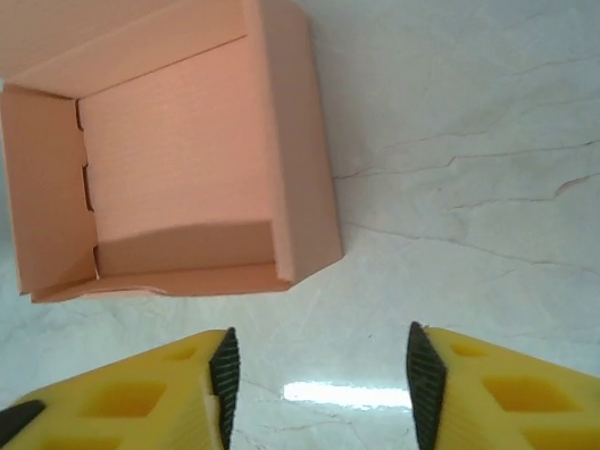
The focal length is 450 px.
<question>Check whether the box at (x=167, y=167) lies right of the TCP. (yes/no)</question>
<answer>No.</answer>
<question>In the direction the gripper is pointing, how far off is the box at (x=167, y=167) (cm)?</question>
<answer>Roughly 13.0 centimetres ahead of the tips.</answer>
